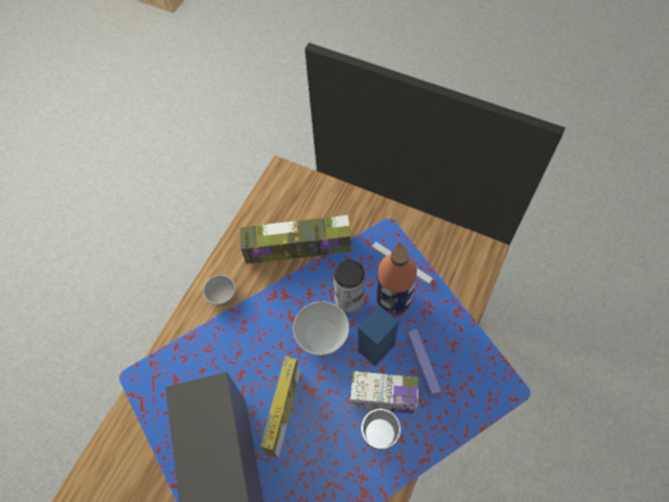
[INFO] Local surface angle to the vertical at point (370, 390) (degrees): 90 deg
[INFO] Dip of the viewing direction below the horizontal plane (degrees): 62 deg
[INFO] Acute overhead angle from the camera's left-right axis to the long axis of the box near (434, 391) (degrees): 73 deg
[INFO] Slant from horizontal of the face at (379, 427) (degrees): 0 deg
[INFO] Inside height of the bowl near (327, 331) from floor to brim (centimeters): 4 cm
